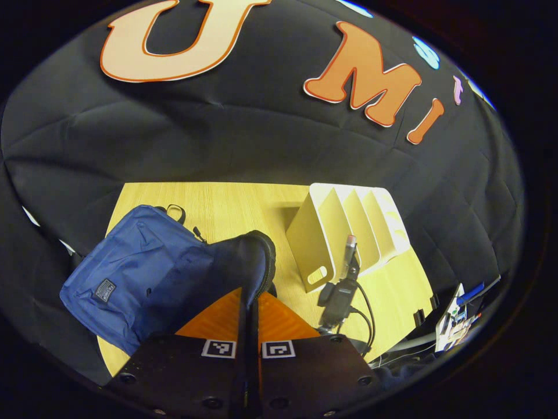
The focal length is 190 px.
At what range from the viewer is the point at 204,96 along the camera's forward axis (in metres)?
0.300

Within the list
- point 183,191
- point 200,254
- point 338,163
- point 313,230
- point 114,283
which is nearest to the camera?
point 114,283

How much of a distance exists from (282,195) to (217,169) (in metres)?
0.258

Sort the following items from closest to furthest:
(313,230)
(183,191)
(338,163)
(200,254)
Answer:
1. (200,254)
2. (313,230)
3. (183,191)
4. (338,163)

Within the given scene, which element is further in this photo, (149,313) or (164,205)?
(164,205)

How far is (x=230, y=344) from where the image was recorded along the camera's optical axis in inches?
2.39

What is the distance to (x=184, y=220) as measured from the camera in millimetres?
475

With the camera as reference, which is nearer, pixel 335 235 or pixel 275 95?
pixel 275 95

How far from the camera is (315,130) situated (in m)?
0.469

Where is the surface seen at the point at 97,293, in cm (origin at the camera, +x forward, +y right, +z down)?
(16.5, -29.2, 16.2)

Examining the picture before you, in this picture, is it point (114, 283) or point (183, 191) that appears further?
point (183, 191)

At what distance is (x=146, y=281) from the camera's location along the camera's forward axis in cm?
23.8

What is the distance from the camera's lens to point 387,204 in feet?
1.813

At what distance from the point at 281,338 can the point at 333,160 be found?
633 millimetres

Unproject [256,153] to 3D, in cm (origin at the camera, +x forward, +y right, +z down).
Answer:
(51.4, -6.2, -18.3)

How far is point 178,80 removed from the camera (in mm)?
240

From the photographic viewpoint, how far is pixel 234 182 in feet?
2.031

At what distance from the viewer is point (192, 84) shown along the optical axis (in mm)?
261

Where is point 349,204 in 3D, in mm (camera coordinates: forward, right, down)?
(538, 216, -18)

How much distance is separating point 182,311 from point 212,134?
0.444 meters

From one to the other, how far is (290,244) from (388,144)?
0.538 meters

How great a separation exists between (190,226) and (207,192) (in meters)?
0.159

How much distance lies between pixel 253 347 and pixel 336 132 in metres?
0.565
